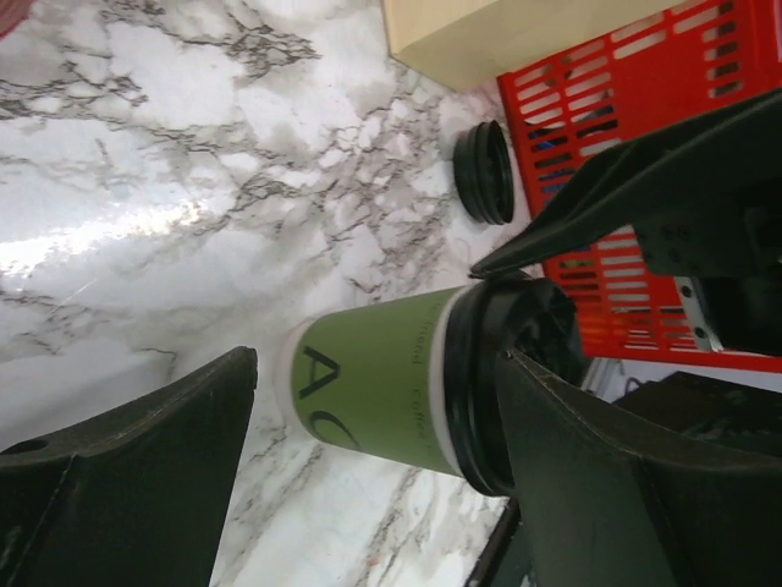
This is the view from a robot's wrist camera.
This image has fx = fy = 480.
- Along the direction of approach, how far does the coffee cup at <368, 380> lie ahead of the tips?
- 13 mm.
